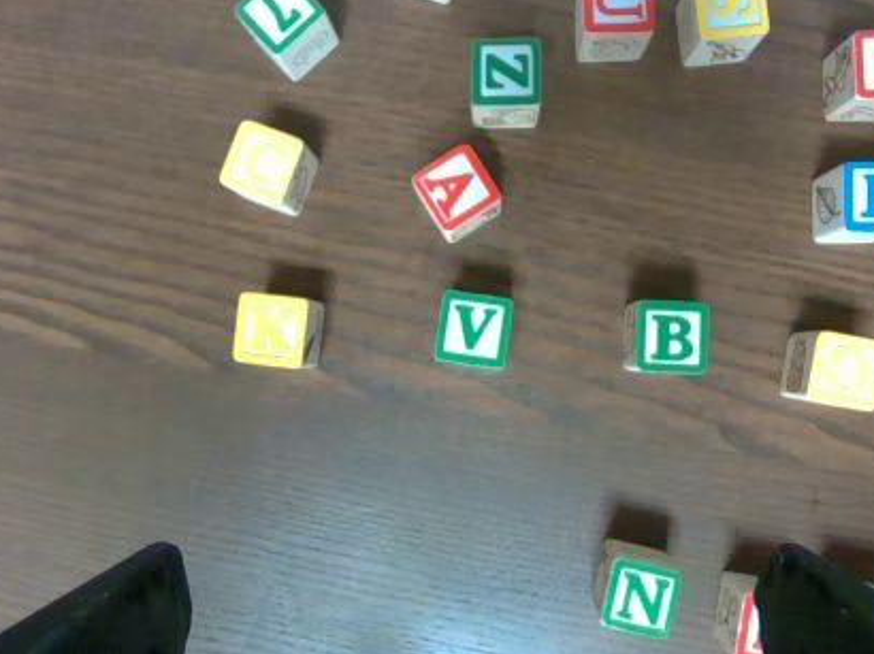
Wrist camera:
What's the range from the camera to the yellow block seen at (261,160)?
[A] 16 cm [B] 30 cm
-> B
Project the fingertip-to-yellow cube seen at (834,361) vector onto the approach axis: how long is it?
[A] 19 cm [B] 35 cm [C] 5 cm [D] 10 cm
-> A
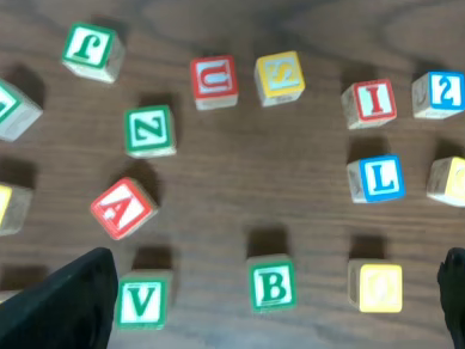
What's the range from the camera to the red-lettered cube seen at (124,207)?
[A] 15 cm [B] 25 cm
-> B
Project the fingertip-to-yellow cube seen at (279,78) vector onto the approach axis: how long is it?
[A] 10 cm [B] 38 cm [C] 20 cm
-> C
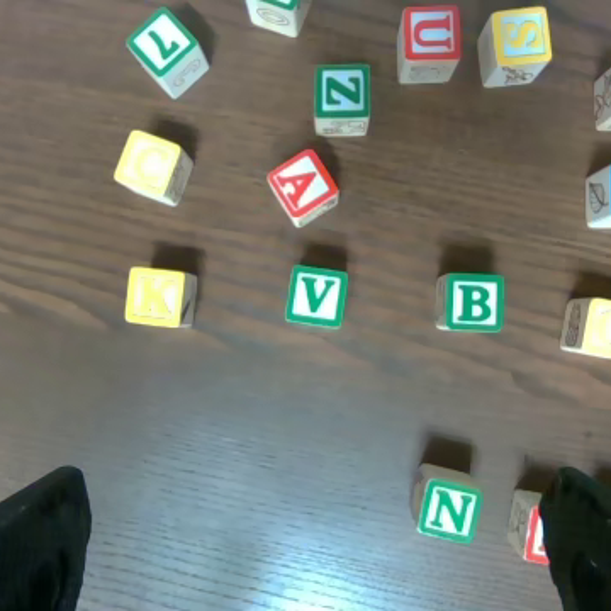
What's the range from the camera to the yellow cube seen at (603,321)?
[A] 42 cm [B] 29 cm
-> B
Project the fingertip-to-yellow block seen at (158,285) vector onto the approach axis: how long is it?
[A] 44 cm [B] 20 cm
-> B
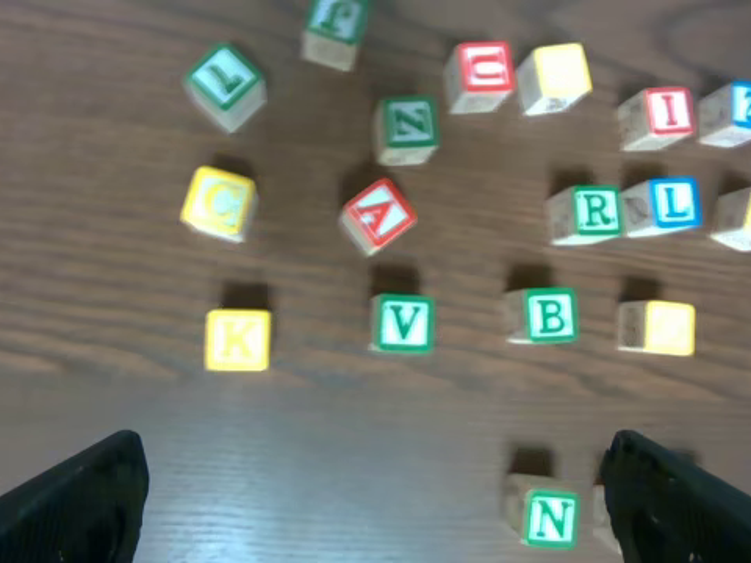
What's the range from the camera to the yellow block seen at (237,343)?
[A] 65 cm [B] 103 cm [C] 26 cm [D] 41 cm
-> C
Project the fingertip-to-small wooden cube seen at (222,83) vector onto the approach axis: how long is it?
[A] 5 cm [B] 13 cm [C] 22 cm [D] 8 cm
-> C
